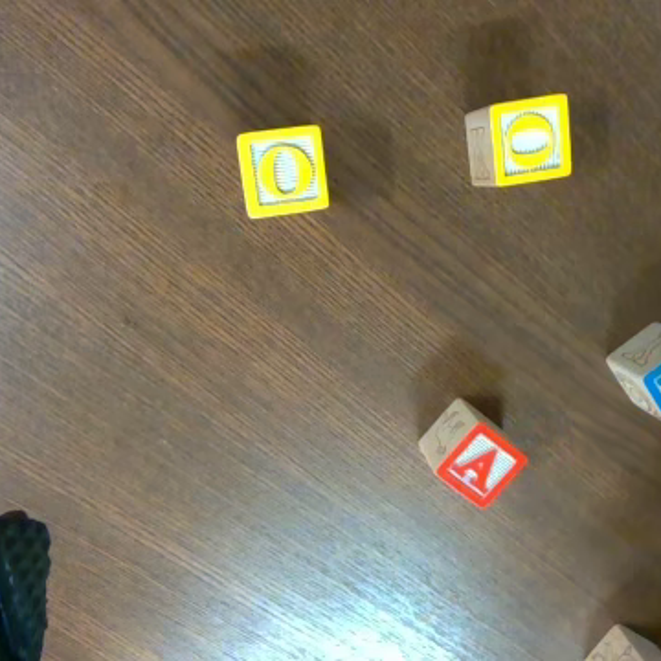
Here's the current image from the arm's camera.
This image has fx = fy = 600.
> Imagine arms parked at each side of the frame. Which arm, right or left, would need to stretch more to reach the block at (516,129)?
left
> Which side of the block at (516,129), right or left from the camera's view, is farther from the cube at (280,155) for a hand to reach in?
right
